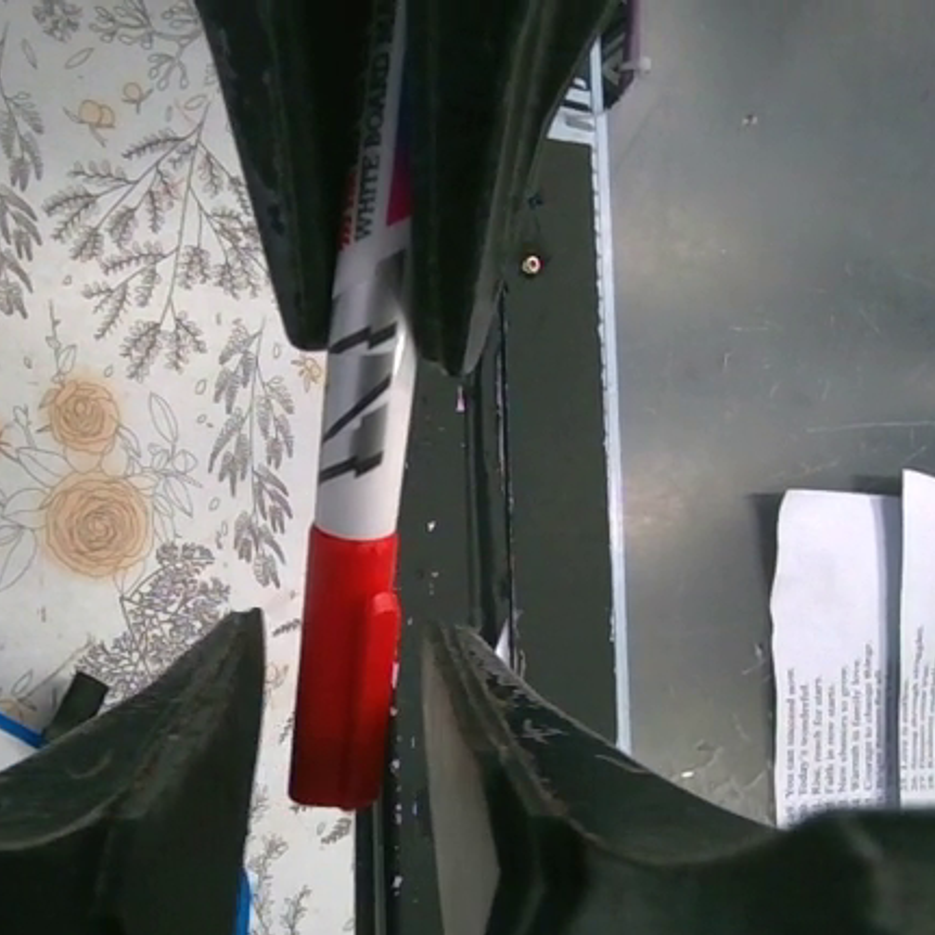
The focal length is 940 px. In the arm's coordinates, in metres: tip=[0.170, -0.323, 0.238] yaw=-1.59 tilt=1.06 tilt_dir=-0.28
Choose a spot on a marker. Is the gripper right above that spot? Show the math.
Marker: at (352, 606)
Where the gripper would land: (102, 648)
Offset right in the picture: about -0.013 m (measured in the arm's xy plane; from this camera angle, the point appears right of the landing spot)
Offset up in the picture: about 0.005 m
Picture right, in the arm's axes = (cos(yaw), sin(yaw)) = (cos(-1.59), sin(-1.59)) = (-0.019, -1.000)
Picture up, in the arm's axes = (-sin(yaw), cos(yaw)) = (1.000, -0.019)
Move = offset right * picture right + offset up * picture up = -0.013 * (-0.019, -1.000) + 0.005 * (1.000, -0.019) = (0.005, 0.013) m
Goal = tip + move = (0.170, -0.323) + (0.005, 0.013) = (0.175, -0.310) m
Distance to move = sqrt(0.005^2 + 0.013^2) = 0.014 m
Lined up (within 0.02 m)? 0.014 < 0.02, so yes
